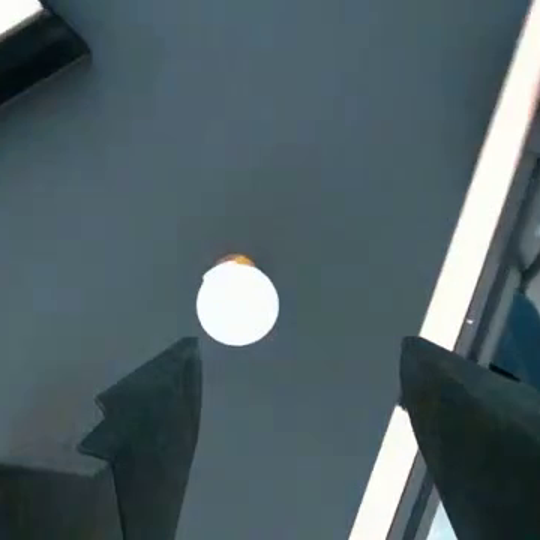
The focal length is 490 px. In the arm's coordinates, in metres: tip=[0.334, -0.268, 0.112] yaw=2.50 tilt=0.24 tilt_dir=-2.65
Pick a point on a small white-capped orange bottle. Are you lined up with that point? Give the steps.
Small white-capped orange bottle: pixel (237, 305)
Going straight down, the gripper lands at: (269, 315)
Offset right in the picture ≈ -0.010 m
Offset up in the picture ≈ 0.004 m
Picture right, in the arm's axes = (cos(yaw), sin(yaw)) = (cos(2.50), sin(2.50)) = (-0.801, 0.598)
Picture up, in the arm's axes = (-sin(yaw), cos(yaw)) = (-0.598, -0.801)
Move = offset right · picture right + offset up · picture up = -0.010 · (-0.801, 0.598) + 0.004 · (-0.598, -0.801) = (0.006, -0.009) m
New position = tip + move = (0.334, -0.268) + (0.006, -0.009) = (0.340, -0.277) m
Length of the move = √(0.006² + (-0.009)²) = 0.011 m
Lined up (within 0.02 m)? 0.011 < 0.02, so yes
